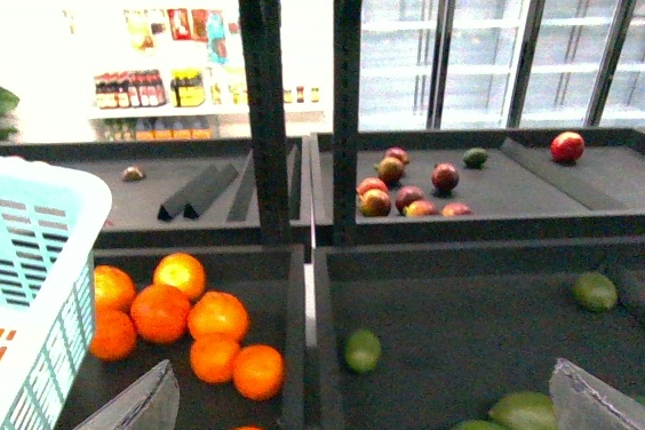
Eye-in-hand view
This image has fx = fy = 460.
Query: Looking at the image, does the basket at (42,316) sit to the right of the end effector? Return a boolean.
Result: false
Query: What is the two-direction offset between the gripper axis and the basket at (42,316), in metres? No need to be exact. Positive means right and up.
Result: (-0.19, -0.11)
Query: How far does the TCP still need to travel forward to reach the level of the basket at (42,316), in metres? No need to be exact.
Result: 0.17
